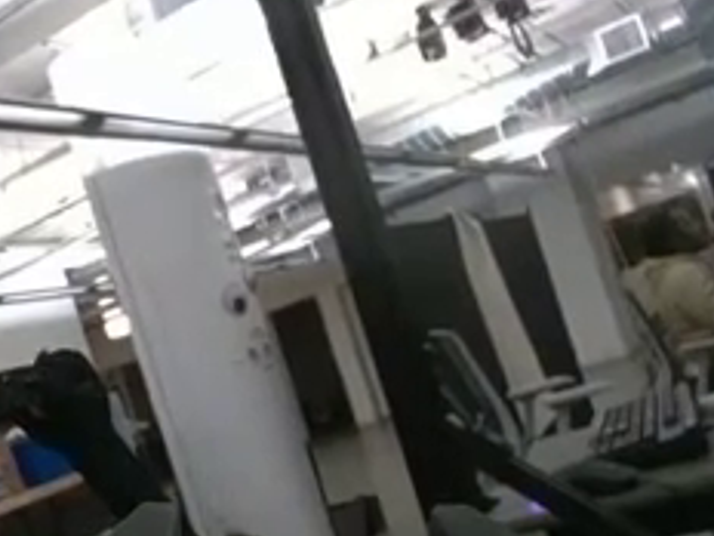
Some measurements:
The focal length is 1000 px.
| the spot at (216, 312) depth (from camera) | 4.29 m |
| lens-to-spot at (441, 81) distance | 5.12 m |
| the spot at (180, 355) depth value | 4.24 m |
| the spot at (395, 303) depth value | 0.81 m |
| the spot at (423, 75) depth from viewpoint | 5.12 m |
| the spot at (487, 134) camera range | 5.10 m |
